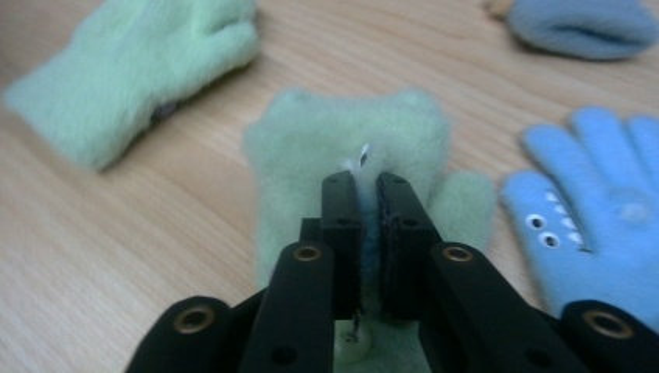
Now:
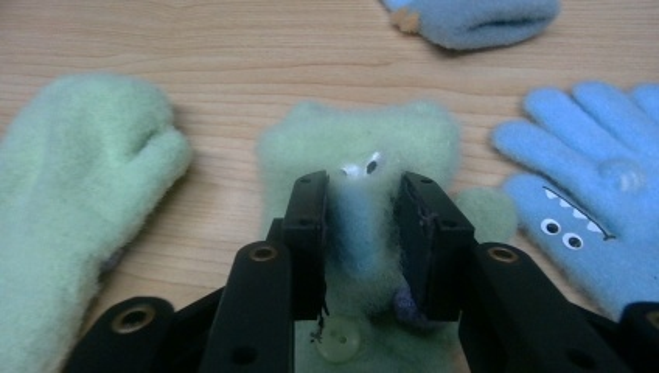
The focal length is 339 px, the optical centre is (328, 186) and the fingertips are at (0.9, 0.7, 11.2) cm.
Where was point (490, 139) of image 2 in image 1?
[521, 133]
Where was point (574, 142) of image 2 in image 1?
[603, 164]
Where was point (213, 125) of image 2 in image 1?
[285, 36]
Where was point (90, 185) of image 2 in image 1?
[170, 43]
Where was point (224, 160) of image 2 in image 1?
[281, 68]
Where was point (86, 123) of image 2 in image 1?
out of view
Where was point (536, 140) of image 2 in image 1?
[565, 148]
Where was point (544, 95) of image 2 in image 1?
[597, 115]
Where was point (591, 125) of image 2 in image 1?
[627, 154]
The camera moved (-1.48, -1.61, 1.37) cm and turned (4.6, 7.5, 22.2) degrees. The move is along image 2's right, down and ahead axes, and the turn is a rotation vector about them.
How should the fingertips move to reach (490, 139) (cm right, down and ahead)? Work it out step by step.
Same point in image 1: (521, 133)
Lens distortion: small
With the camera's turn undone = (521, 133) rotated by (-4.6, -7.5, -22.2) degrees = (438, 107)
Parallax in x = 438 - 490 = -52 px
Pixels from centre = 438 - 328 = 110 px
Depth = (focal length × move right - pixels from centre × move ahead) / parallax = (339 × (-1.48) - 110 × 1.37) / (-52) = (-501.72 - 150.7) / (-52) = -652.42 / (-52) = 12.5 cm
Right of the camera = (x - centre x) × depth / focal length = (490 - 328) × 12.5 / 339 = 6.0 cm
Down from the camera = (y - centre y) × depth / focal length = (139 - 186) × 12.5 / 339 = -1.7 cm
Offset = (right, down, depth) - fingertips = (6.0, -1.7, 12.5) - (0.9, 0.7, 11.2) = (5.1, -2.4, 1.3) cm
Would the fingertips close on that exact spot? no
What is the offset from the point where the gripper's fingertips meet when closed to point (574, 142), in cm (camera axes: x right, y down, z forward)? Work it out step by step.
Same point in image 1: (603, 164)
Lens distortion: small
With the camera's turn undone = (603, 164) rotated by (-4.6, -7.5, -22.2) degrees = (514, 107)
Parallax in x = 514 - 574 = -60 px
Pixels from centre = 514 - 328 = 186 px
Depth = (focal length × move right - pixels from centre × move ahead) / parallax = (339 × (-1.48) - 186 × 1.37) / (-60) = (-501.72 - 254.82) / (-60) = -756.54 / (-60) = 12.6 cm
Right of the camera = (x - centre x) × depth / focal length = (574 - 328) × 12.6 / 339 = 9.1 cm
Down from the camera = (y - centre y) × depth / focal length = (142 - 186) × 12.6 / 339 = -1.6 cm
Offset = (right, down, depth) - fingertips = (9.1, -1.6, 12.6) - (0.9, 0.7, 11.2) = (8.2, -2.3, 1.4) cm
Would the fingertips close on that exact spot? no
